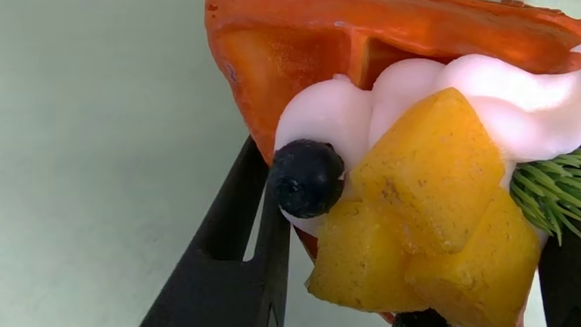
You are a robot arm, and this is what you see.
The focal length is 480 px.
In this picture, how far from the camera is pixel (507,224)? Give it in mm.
Around 79mm.
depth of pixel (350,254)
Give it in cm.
Around 8.3cm.
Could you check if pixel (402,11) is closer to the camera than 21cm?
Yes.
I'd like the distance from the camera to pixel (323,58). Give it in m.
Around 0.093m.
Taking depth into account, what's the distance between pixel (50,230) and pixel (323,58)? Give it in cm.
Around 10.8cm.
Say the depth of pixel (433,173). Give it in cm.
Around 7.4cm.
